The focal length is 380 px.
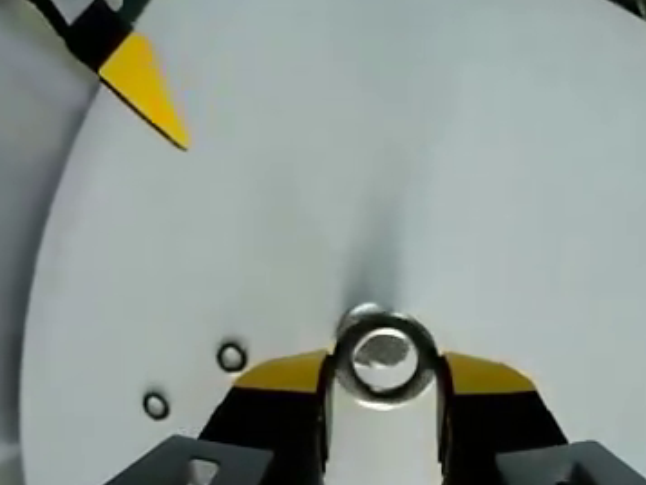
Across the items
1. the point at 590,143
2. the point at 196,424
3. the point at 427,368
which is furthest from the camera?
the point at 590,143

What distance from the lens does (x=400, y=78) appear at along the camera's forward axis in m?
0.24

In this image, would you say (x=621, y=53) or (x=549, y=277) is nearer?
(x=549, y=277)

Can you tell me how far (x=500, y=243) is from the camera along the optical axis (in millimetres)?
225

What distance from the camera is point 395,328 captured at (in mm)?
127

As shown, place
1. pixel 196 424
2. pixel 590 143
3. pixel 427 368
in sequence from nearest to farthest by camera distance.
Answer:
pixel 427 368 < pixel 196 424 < pixel 590 143

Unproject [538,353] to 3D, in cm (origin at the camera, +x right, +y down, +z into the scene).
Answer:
(13.5, 7.7, 21.3)

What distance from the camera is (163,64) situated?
0.803 feet

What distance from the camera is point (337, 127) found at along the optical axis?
0.24 m

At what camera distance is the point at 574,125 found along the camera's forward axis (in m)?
0.24

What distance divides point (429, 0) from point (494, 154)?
14.2 cm

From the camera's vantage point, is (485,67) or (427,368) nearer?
(427,368)

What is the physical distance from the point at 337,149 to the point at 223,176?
2.89 inches

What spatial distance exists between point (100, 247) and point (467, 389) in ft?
0.75

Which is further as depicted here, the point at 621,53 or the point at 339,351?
the point at 621,53

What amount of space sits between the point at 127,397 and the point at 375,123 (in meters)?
0.24

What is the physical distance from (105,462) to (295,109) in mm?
275

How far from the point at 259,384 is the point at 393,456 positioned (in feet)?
0.52

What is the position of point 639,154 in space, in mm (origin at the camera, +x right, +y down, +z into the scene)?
(267, -66, 238)

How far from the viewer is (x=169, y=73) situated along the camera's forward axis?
0.24 meters

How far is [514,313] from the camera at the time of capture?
218 mm

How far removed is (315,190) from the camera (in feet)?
0.75

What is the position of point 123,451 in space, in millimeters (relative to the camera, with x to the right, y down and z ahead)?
(-133, 140, 201)
